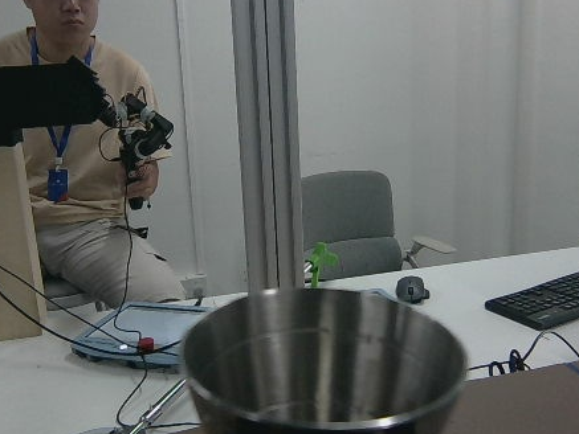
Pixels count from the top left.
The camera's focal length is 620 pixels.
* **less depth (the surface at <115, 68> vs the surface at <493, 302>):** The surface at <493, 302>.
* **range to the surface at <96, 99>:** 1.2 m.
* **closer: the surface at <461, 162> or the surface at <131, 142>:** The surface at <131, 142>.
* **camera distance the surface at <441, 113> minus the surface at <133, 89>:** 1.2 m.
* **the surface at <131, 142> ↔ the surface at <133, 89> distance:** 0.5 m.
